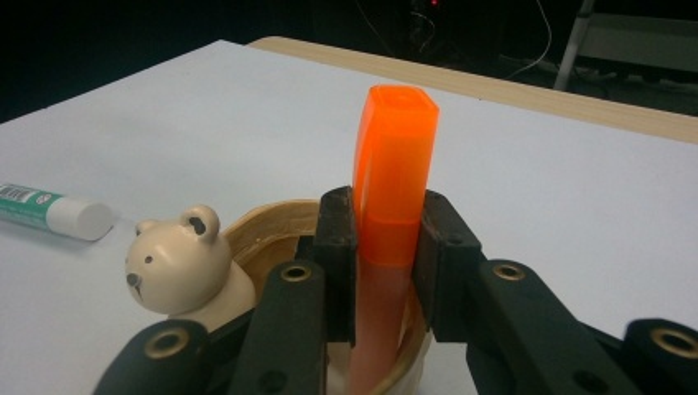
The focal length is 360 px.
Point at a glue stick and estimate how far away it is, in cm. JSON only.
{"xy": [76, 218], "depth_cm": 21.9}
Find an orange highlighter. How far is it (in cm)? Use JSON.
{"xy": [400, 111], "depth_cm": 6.5}
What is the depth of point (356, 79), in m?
0.392
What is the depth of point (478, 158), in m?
0.270
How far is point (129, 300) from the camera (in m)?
0.197
